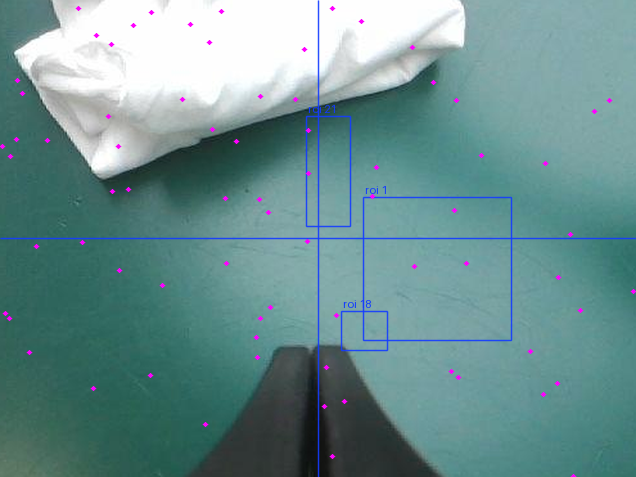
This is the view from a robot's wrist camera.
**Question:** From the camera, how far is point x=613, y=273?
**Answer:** 339mm

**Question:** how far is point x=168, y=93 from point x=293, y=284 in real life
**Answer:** 115mm

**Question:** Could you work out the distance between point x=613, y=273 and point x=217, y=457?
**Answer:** 308mm

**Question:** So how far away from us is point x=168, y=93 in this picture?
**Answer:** 316mm

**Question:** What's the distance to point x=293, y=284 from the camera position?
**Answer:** 328mm

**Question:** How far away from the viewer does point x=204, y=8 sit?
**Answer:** 342mm

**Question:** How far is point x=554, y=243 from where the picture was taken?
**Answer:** 341mm

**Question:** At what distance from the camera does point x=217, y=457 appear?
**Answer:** 80mm

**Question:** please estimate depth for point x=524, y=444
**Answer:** 318mm

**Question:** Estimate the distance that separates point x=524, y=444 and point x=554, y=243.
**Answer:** 104mm

